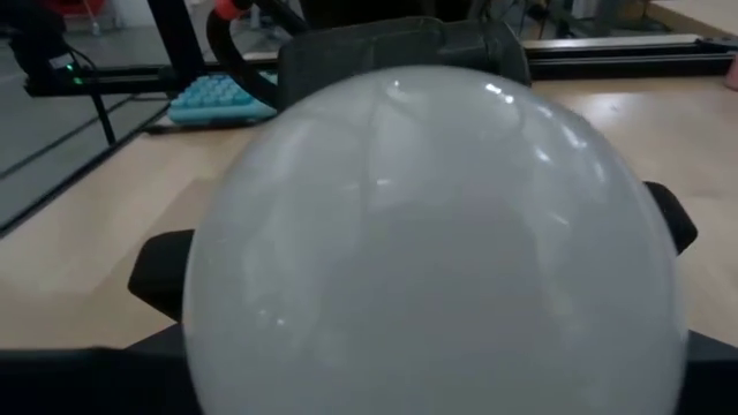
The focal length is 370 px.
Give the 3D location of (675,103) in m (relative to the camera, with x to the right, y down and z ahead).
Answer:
(0.320, -0.113, 0.394)

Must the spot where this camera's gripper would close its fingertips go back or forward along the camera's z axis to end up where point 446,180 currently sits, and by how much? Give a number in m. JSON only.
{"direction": "back", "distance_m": 0.048}

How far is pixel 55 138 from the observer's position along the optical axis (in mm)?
2213

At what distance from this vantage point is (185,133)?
1.406 feet

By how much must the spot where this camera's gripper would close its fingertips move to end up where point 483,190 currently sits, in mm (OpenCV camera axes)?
(7, -21, -49)

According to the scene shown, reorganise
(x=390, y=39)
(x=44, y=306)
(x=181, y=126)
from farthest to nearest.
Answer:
(x=181, y=126) → (x=44, y=306) → (x=390, y=39)

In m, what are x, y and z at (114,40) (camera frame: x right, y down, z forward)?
(-2.502, -1.634, 3.608)

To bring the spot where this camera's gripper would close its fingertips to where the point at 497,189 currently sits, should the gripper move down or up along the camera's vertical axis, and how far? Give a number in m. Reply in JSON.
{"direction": "up", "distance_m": 0.022}

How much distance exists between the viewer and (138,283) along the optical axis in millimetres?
133

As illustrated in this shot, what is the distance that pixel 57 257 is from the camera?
0.27 meters

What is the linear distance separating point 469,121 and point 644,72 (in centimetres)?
51.4

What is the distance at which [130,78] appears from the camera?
551 mm

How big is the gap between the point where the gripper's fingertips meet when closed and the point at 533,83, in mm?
439

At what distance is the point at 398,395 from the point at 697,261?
0.849 feet

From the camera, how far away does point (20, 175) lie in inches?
74.15

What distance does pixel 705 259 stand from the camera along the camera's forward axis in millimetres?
225

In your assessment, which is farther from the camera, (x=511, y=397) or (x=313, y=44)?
(x=313, y=44)

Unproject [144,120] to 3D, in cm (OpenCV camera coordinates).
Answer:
(-28.1, -11.0, 46.0)

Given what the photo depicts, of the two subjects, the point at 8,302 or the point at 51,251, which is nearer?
the point at 8,302

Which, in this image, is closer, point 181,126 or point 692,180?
point 692,180

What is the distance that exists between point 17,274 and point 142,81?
0.38 m

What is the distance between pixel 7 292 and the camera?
24.9 cm

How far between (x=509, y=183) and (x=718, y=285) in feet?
0.77

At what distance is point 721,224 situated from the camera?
0.25 m

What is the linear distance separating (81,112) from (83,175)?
283.2cm

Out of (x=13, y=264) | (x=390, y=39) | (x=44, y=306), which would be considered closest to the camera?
(x=390, y=39)

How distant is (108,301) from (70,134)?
2642 millimetres
